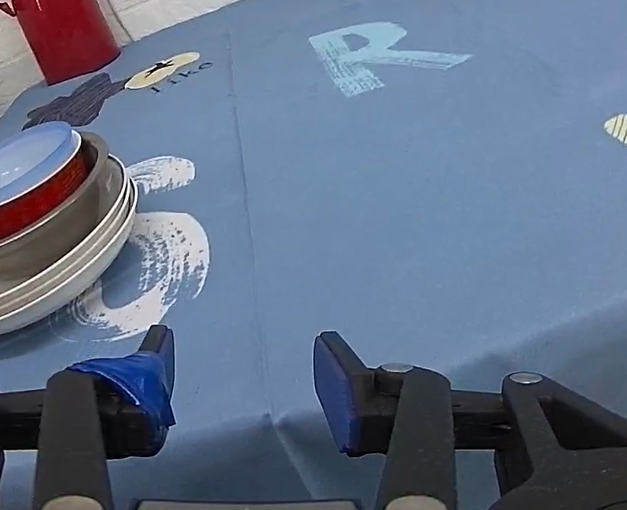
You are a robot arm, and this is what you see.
Which object has the greater depth, point [552, 376] or point [282, 332]?
Answer:
Point [282, 332]
Depth reading at point [140, 127]? [cm]
Answer:
~56.3 centimetres
Need to know if point [150, 475] is further from the camera than point [214, 201]. Answer yes or no.
Answer:
No
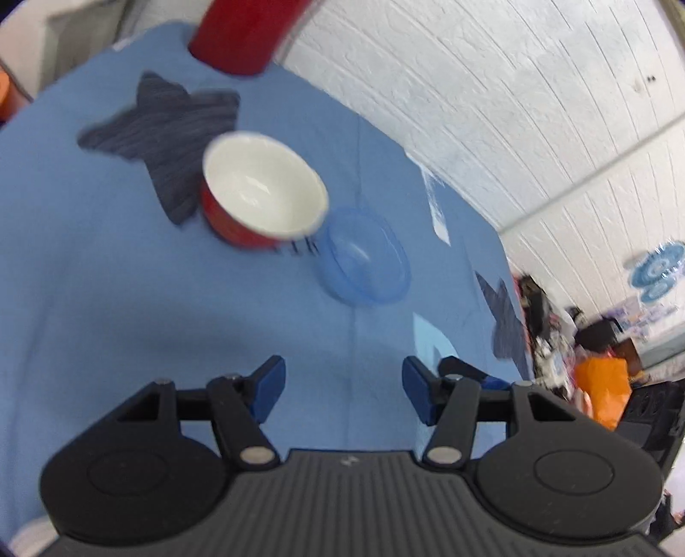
Which object has the greater depth, point [232, 443] or point [596, 195]?
Answer:
Point [596, 195]
Depth reading at point [578, 282]? [cm]
Answer:
~95.7 centimetres
Need to know if point [381, 152] is further from the camera than point [179, 481]. Answer yes or no.
Answer:
Yes
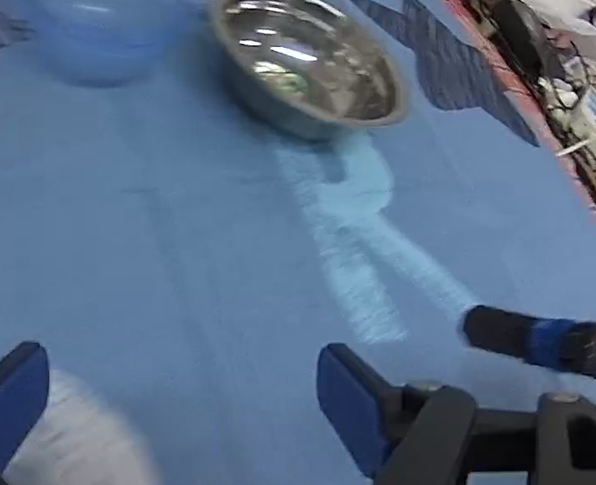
Which object has the greater depth, point [541, 427] or point [290, 165]?
Answer:
Point [290, 165]
Depth reading at point [158, 26]? [cm]
Answer:
~36.2 centimetres
Need to know if point [416, 89] is further from the camera than point [241, 213]. Answer yes or no.
Answer:
Yes
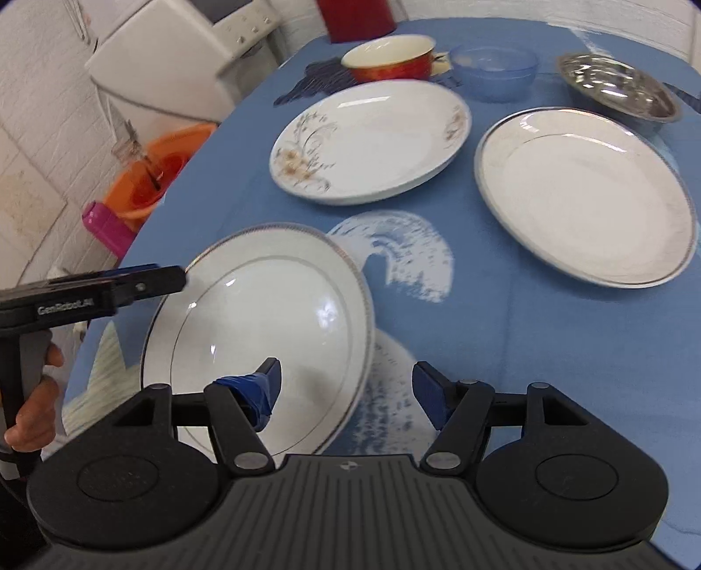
Which object has the greater depth, point [518, 493] or point [127, 162]?
Answer:
Point [127, 162]
Depth reading at point [318, 323]? [cm]
Answer:
~15.7 centimetres
Need to know if point [354, 474] is further from the camera than point [450, 234]. Answer yes or no.
Answer:
No
